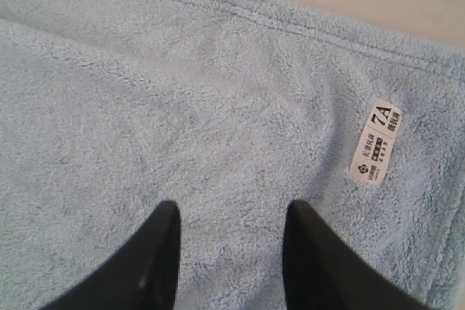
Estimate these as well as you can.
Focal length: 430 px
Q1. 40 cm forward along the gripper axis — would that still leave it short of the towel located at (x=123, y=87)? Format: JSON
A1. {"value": false}

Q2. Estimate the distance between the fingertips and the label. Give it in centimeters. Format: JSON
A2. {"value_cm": 16.5}

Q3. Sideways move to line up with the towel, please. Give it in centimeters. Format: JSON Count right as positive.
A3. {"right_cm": -7.5}

